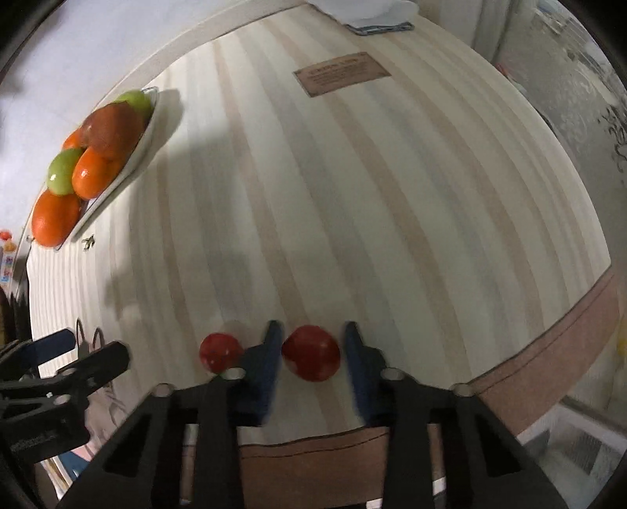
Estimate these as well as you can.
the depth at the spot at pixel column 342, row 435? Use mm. Looks like 107 mm.
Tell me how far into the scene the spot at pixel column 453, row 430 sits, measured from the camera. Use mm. 51 mm from the camera.
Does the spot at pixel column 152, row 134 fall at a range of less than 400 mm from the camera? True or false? true
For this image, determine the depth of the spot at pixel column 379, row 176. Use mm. About 123 mm from the camera.
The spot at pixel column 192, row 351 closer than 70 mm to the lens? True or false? false
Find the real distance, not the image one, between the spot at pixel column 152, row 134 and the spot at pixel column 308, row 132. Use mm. I'd say 170 mm.
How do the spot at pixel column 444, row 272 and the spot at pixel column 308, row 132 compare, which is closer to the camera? Looks like the spot at pixel column 444, row 272.
